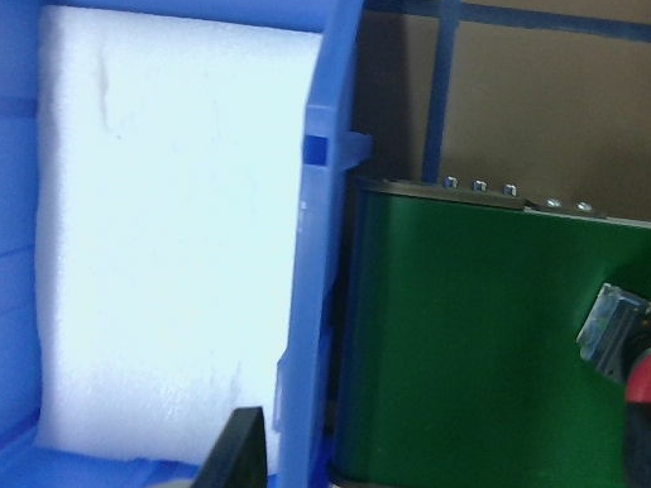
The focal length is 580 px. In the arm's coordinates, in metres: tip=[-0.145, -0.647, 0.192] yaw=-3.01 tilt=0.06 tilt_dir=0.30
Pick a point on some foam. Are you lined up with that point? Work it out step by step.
Foam: pixel (172, 116)
Going straight down, the gripper lands at: (434, 298)
Offset right in the image: about -0.142 m
Offset up in the image: about 0.089 m
Image right, in the arm's axes = (cos(yaw), sin(yaw)) = (cos(-3.01), sin(-3.01)) = (-0.991, -0.131)
Image up, in the arm's axes = (-sin(yaw), cos(yaw)) = (0.131, -0.991)
Move = offset right * image right + offset up * image up = -0.142 * (-0.991, -0.131) + 0.089 * (0.131, -0.991) = (0.152, -0.070) m
Goal = tip + move = (-0.145, -0.647) + (0.152, -0.070) = (0.007, -0.717) m
Distance to move = sqrt(0.152^2 + (-0.070)^2) = 0.167 m
Lined up (within 0.02 m)? 0.167 >= 0.02, so no
